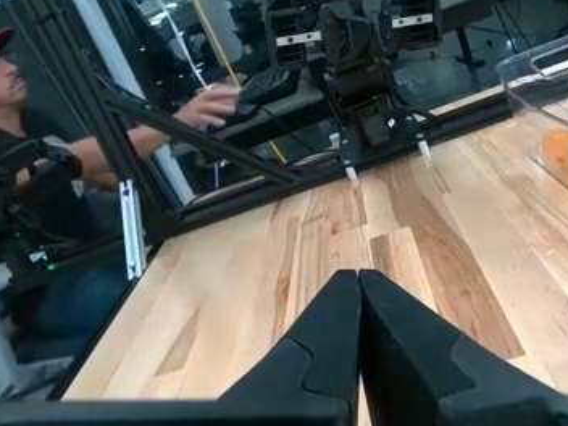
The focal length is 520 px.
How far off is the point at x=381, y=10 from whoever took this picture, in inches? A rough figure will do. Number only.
21
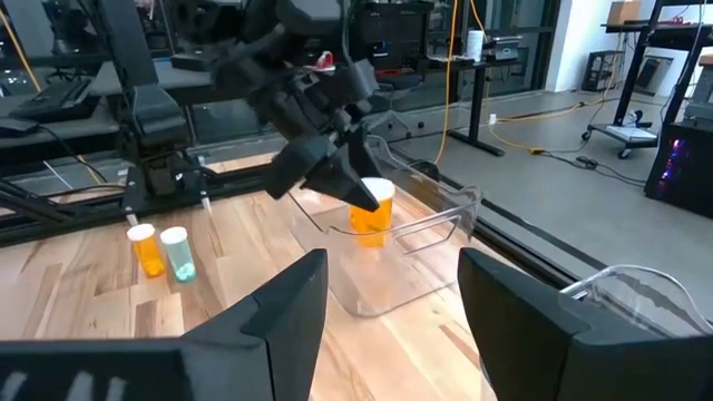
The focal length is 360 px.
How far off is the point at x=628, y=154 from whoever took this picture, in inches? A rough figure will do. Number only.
117
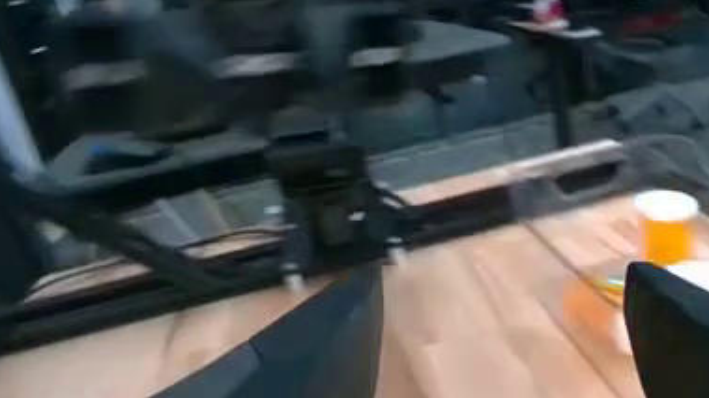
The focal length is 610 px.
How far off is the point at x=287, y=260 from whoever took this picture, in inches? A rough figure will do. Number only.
25
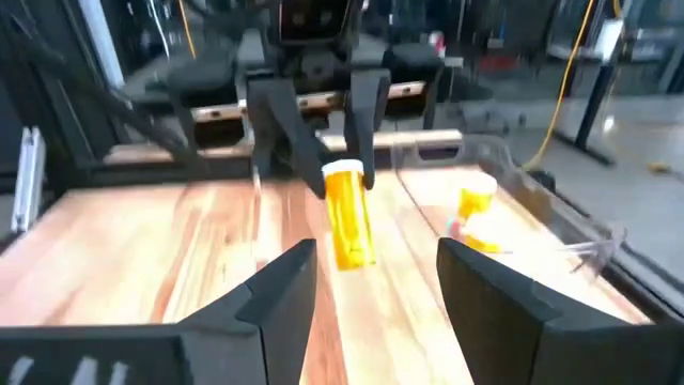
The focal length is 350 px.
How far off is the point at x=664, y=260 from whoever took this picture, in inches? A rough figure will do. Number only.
68
